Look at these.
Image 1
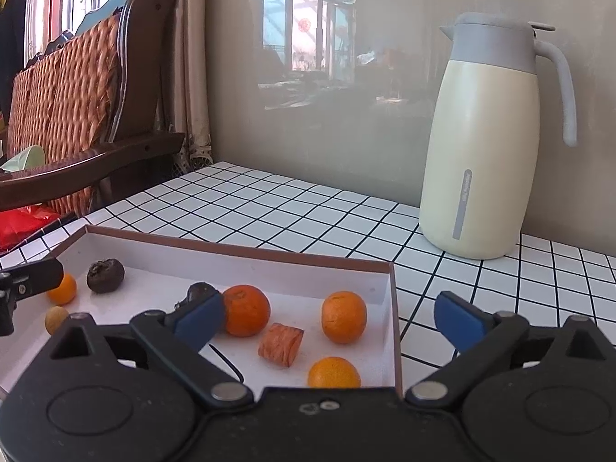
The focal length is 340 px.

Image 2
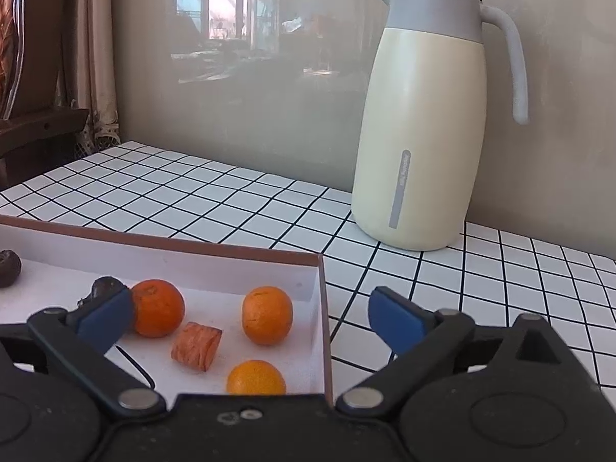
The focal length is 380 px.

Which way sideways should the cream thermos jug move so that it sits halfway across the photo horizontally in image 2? left
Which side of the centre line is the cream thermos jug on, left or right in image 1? right
